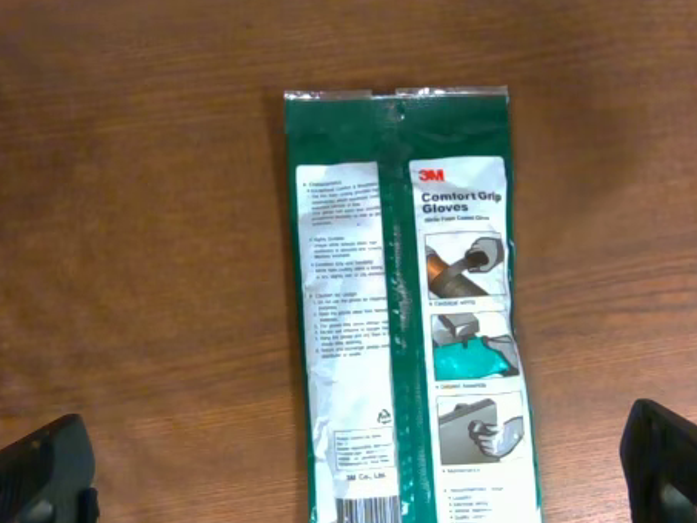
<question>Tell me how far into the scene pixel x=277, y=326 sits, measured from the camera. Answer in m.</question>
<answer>0.307 metres</answer>
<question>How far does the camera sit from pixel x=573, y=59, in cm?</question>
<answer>33.3 centimetres</answer>
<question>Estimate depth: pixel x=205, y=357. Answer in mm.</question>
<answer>304 millimetres</answer>
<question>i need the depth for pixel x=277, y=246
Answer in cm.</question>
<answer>31.3 centimetres</answer>
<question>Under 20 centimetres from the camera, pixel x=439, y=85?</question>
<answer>no</answer>
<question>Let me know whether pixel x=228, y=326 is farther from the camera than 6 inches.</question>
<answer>yes</answer>
